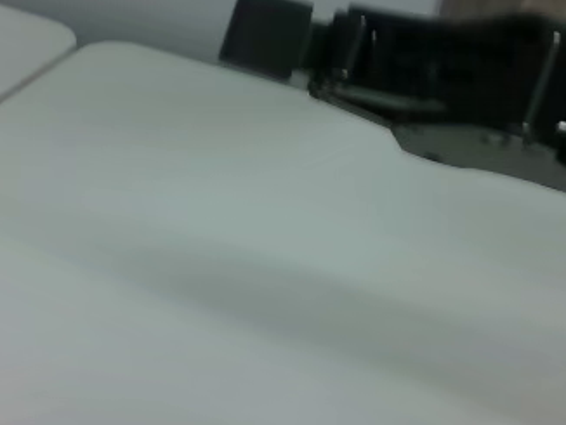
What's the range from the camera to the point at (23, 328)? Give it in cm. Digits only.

41.3

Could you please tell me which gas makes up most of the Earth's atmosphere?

Nitrogen makes up most of the Earth's atmosphere.

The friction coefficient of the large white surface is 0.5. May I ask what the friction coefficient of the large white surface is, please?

0.5

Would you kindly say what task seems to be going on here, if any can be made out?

No clear task is visible

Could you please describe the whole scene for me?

The view is blurry and mostly filled by a smooth, pale surface with a rounded corner and a soft shadow across it. A dark, mechanical-looking shape reaches in at the top right, and part of another pale surface shows at the top left.

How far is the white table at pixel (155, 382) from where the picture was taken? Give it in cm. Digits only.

40.0

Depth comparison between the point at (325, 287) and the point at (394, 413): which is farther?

point at (325, 287)

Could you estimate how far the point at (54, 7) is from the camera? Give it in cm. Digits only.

69.5

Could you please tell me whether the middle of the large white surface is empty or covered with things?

The middle of the white surface is empty.

